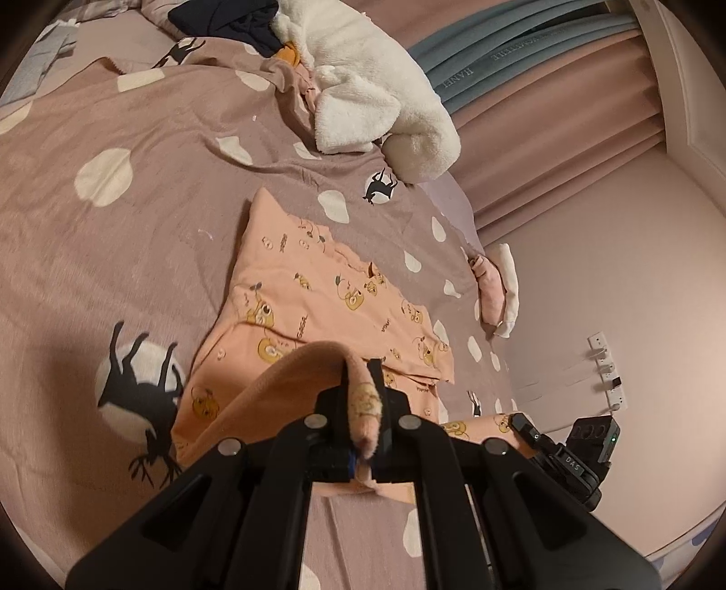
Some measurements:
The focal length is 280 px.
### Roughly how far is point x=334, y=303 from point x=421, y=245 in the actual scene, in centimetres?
~38.1 centimetres

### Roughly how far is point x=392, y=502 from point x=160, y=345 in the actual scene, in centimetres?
~26.1 centimetres

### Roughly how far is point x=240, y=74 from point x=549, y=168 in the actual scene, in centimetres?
~161.4 centimetres

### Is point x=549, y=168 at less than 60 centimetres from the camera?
no

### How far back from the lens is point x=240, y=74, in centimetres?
~28.7 centimetres

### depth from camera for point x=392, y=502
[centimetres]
~23.5 centimetres

